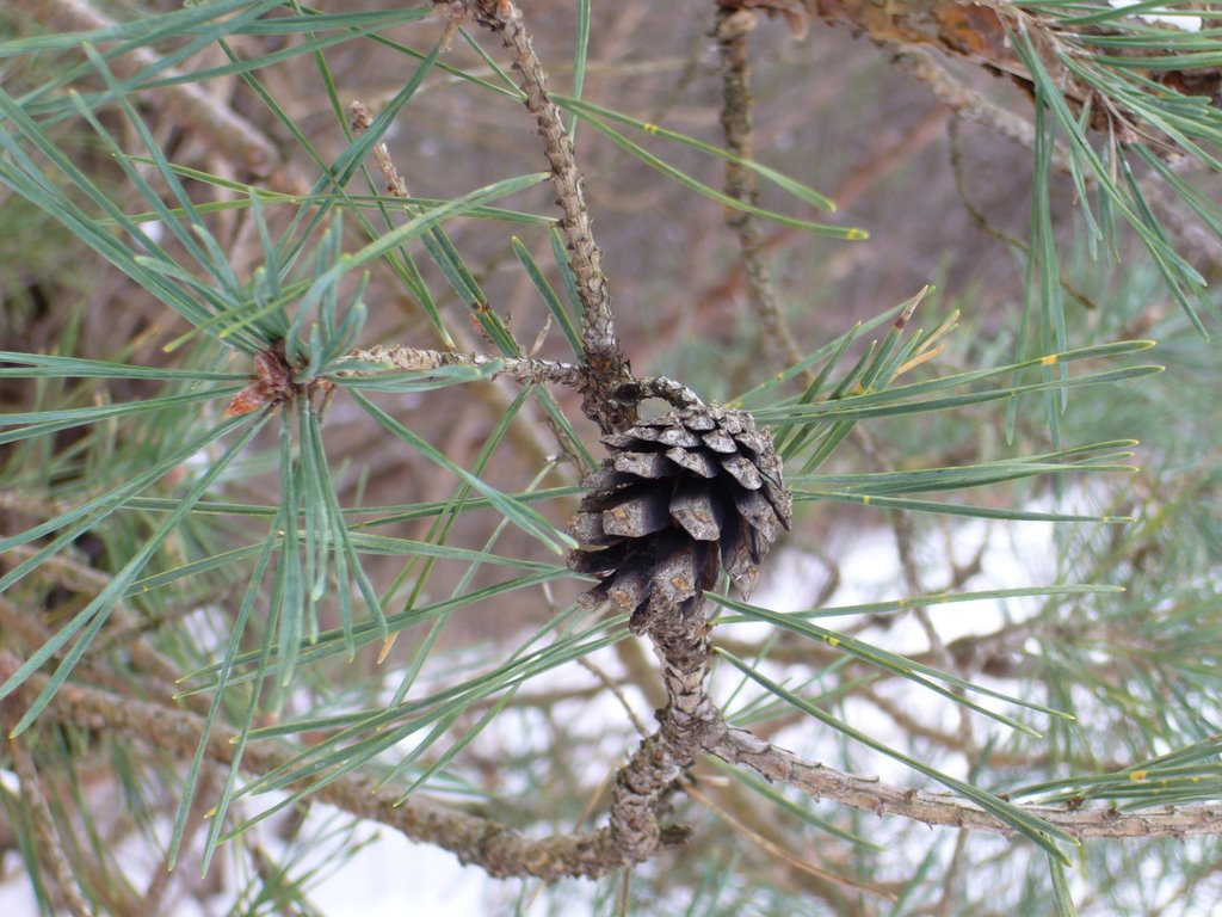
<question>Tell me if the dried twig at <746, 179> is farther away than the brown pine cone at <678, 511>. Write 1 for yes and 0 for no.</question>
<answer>1</answer>
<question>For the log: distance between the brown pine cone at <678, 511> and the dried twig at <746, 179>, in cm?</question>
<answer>13.6 centimetres</answer>
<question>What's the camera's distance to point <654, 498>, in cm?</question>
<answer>21.0 centimetres</answer>
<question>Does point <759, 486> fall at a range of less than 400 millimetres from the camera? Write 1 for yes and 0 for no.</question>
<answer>1</answer>
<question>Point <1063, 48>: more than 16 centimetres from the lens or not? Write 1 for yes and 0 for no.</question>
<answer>1</answer>
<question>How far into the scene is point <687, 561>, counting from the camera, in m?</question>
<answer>0.209 metres</answer>
